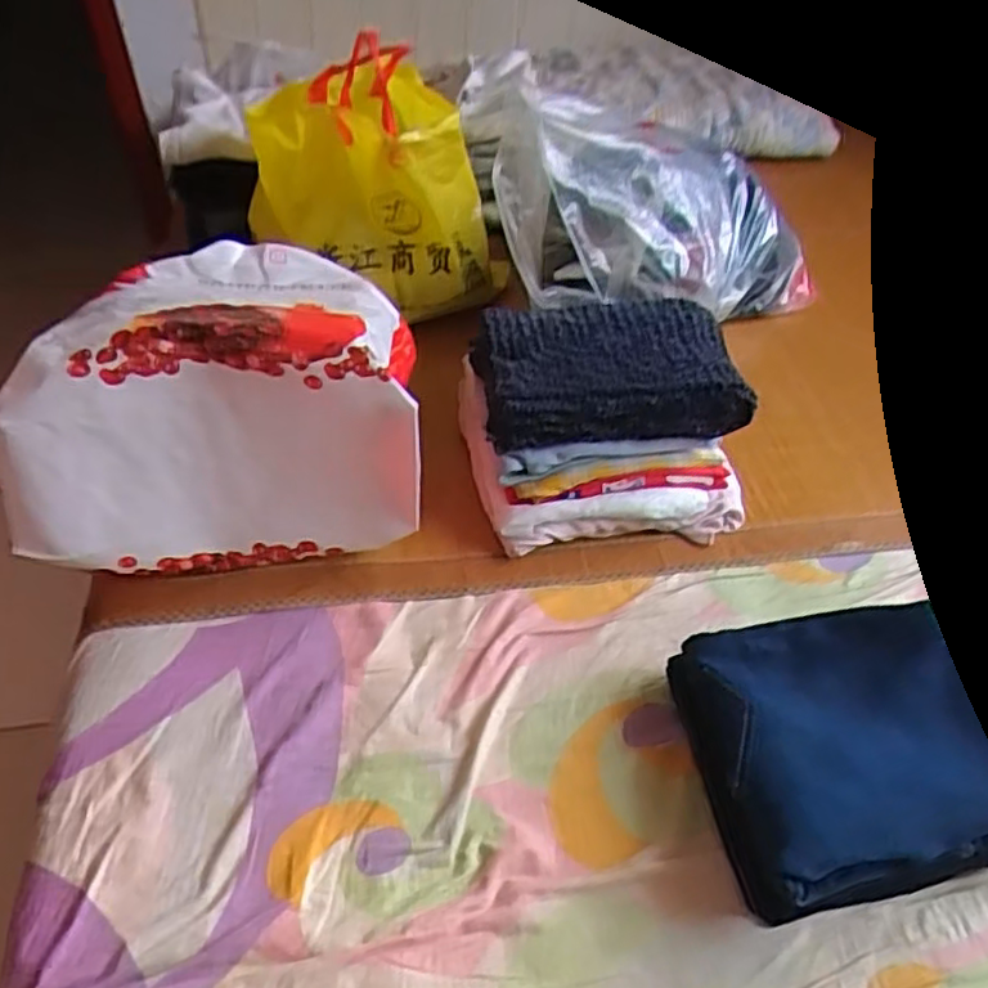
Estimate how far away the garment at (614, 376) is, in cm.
97.3
